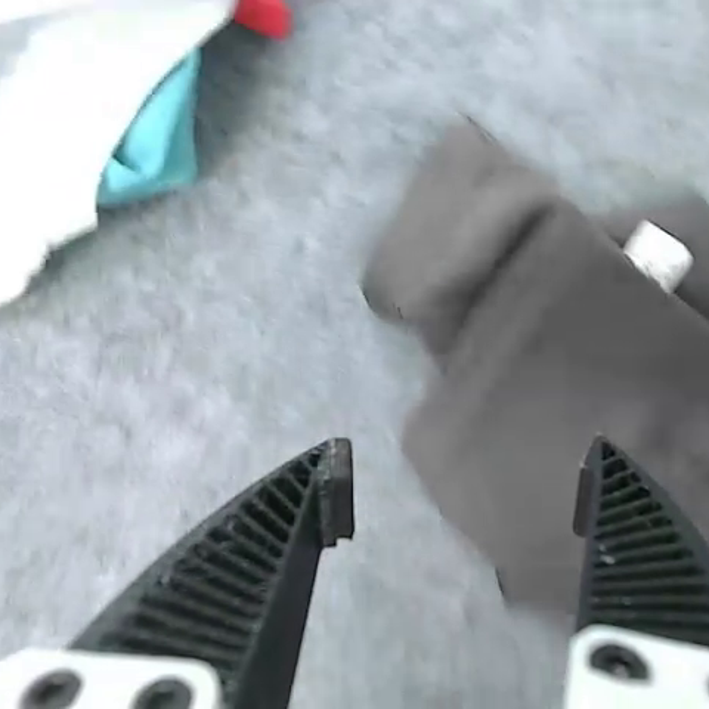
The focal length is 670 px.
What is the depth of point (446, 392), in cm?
22.8
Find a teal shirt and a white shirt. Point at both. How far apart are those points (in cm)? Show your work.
Teal shirt: at (149, 141), depth ≈ 18.3 cm
White shirt: at (31, 118), depth ≈ 17.7 cm
Difference in the image plane ≈ 2.9 cm
Depth difference = 18.3 − 17.7 = 0.6 cm
Distance = √(difference in the image plane² + depth difference²) = √(2.9² + 0.6²) = 3.0 cm
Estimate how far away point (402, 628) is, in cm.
24.3
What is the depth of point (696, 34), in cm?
21.4
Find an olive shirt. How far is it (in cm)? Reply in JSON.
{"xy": [622, 355], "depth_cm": 22.8}
